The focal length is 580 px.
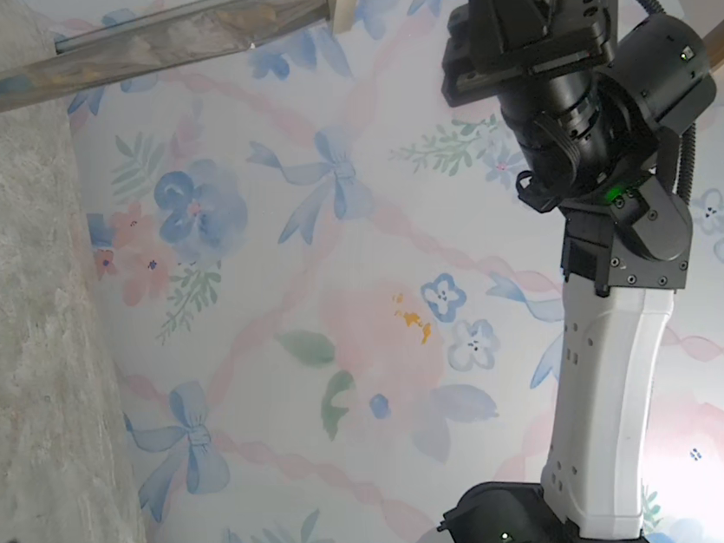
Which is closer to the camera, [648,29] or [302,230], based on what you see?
[648,29]

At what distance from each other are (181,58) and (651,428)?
2.449ft

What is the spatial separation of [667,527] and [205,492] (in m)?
0.612

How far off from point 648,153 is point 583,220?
5.9cm

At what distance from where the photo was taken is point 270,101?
2.902 ft

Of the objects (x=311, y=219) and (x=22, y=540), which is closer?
(x=22, y=540)

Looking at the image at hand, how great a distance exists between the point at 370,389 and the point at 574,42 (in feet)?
1.873

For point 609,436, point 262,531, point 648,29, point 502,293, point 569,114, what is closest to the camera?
point 569,114

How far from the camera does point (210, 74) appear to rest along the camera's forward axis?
0.886 metres

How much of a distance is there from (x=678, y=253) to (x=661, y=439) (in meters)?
0.499

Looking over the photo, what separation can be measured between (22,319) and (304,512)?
0.448 meters

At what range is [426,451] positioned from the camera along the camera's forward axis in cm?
81.7

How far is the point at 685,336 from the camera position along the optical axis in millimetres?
848

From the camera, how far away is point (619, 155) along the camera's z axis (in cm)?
43.0

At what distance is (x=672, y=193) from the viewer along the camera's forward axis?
0.415 m

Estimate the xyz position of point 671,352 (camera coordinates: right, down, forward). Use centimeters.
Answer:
(41.3, 10.1, 84.5)

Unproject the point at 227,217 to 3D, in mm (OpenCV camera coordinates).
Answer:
(-206, -76, 852)

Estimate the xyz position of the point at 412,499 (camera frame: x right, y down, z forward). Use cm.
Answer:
(6.1, 28.4, 80.8)

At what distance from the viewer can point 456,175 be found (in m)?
0.877

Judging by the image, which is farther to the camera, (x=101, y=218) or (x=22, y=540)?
(x=101, y=218)

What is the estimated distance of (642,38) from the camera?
1.347 ft

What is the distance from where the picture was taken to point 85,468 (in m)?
0.589

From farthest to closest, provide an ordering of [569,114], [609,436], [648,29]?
[609,436], [648,29], [569,114]
